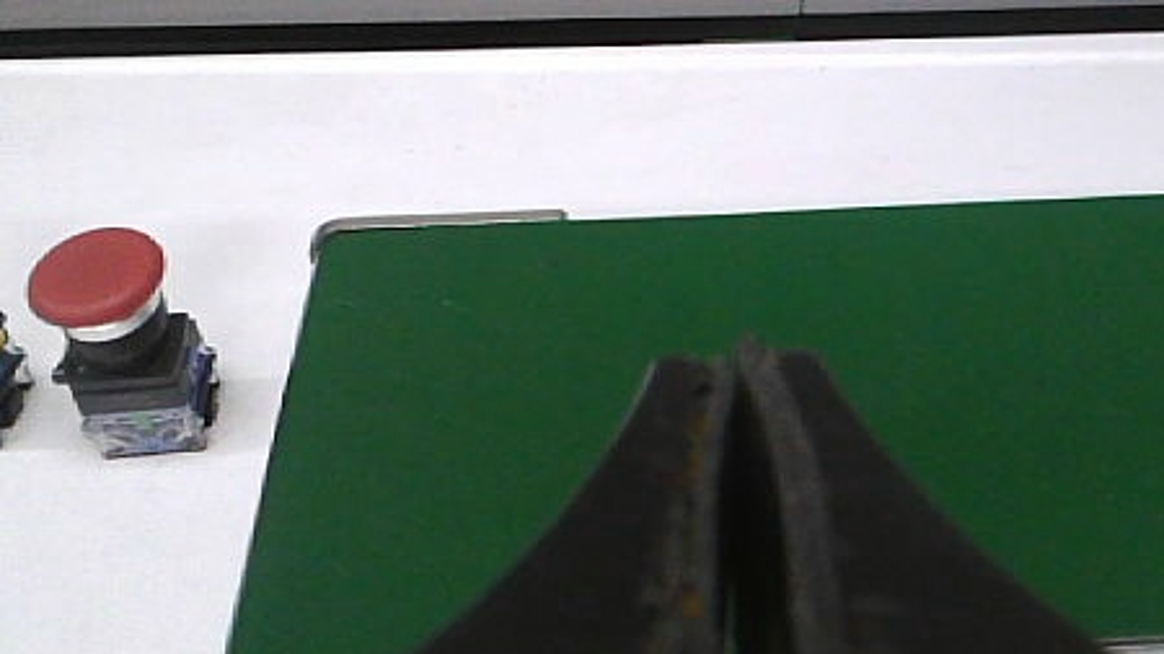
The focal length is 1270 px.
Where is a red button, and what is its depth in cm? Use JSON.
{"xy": [94, 280], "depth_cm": 37.9}
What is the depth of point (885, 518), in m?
0.084
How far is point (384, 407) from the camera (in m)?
0.353
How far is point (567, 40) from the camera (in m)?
0.591
